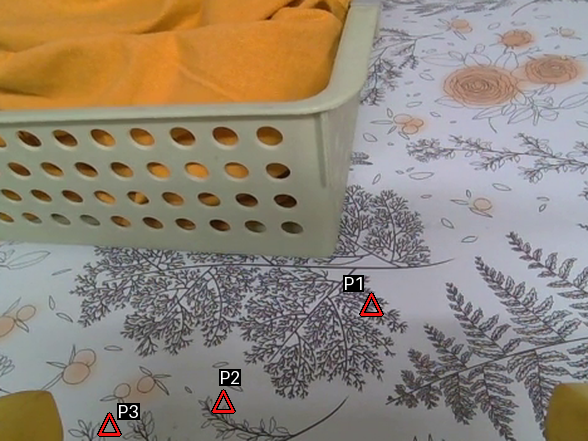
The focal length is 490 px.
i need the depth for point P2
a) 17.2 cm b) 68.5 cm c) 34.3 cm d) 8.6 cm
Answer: a) 17.2 cm
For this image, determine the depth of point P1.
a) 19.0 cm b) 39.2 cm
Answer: a) 19.0 cm
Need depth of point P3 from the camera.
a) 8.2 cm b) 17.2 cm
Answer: b) 17.2 cm
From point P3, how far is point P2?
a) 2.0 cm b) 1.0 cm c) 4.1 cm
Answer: c) 4.1 cm
